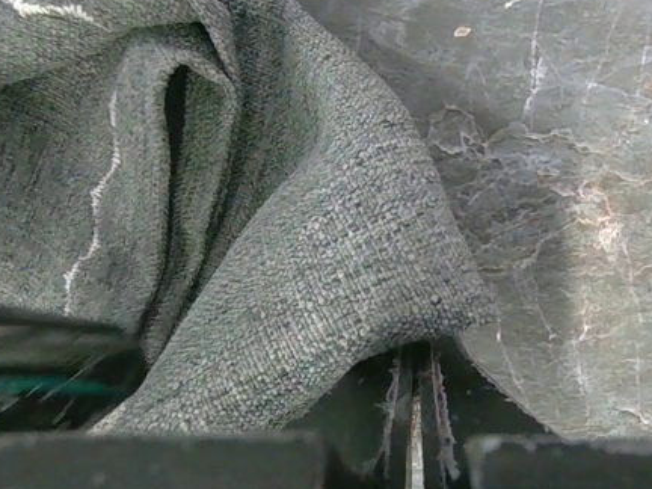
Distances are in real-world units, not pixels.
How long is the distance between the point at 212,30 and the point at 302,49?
0.018 metres

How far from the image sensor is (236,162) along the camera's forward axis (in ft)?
0.506

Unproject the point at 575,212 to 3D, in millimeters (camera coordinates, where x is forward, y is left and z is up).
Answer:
(143, -57, 7)

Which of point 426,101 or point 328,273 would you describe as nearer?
point 328,273

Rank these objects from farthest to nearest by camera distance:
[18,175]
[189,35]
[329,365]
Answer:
1. [18,175]
2. [189,35]
3. [329,365]

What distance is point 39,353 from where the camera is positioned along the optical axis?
0.130m

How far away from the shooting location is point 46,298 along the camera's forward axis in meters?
0.173

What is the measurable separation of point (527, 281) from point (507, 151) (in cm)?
3.1

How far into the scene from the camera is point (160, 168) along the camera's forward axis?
0.152 meters

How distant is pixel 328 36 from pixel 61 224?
0.262ft

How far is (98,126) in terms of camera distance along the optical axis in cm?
15.9

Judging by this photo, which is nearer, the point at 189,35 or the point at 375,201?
the point at 375,201

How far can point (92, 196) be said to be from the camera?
16.4 cm

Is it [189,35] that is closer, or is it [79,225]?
[189,35]

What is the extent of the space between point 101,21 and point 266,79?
0.033 m

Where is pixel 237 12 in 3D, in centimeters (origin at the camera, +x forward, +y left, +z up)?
(14.5, 1.8, 5.0)

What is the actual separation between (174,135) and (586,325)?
0.345 ft

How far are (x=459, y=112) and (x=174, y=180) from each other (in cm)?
6.7

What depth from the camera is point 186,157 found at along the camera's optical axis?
15.4cm

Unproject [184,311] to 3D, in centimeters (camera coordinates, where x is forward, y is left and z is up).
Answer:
(16.4, 3.3, -1.6)

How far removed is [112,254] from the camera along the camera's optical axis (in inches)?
6.48

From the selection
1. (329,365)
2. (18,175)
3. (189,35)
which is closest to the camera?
(329,365)

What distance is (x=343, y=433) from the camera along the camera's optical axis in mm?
79
